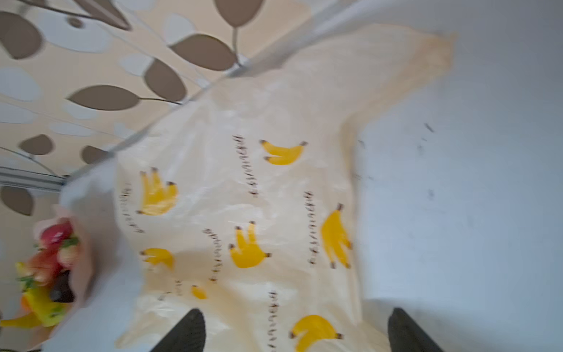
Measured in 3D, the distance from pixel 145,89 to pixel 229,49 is 16.6 cm.
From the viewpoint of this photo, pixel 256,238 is 33.0 cm away.
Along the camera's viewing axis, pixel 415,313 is 22.4 cm out.
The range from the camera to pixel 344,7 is 34.3 cm.
